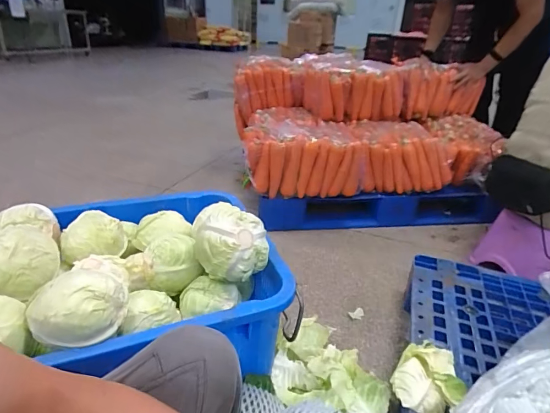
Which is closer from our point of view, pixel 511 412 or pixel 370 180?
pixel 511 412

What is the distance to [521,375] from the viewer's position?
548mm

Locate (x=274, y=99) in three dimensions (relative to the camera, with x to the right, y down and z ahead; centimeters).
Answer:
(-0.5, -57.4, 196.9)

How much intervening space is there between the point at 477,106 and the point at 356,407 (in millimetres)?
1629

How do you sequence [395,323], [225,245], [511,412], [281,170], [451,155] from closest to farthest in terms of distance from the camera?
1. [511,412]
2. [225,245]
3. [395,323]
4. [281,170]
5. [451,155]

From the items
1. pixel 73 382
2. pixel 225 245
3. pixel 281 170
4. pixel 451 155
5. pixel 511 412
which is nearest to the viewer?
pixel 73 382

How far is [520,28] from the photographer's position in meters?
1.636

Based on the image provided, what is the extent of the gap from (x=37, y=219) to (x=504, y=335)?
3.583 ft

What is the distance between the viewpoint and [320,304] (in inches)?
45.19

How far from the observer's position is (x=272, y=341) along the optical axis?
2.246ft

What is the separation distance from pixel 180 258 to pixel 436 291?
70.1cm

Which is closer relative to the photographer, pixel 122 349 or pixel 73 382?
pixel 73 382

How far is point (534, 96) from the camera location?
3.827 feet

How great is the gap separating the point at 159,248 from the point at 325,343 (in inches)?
20.87

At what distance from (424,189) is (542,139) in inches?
19.69

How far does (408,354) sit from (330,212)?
0.830 meters

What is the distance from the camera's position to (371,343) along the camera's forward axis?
3.308 feet

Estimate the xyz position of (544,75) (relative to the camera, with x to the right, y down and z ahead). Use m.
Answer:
(0.857, -0.418, 1.163)

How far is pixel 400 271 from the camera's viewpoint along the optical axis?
1303 mm

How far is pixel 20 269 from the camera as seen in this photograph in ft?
1.977

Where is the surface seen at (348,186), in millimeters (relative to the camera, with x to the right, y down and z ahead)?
(291, -79, 1435)

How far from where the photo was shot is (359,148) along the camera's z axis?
1371mm

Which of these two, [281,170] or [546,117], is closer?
[546,117]
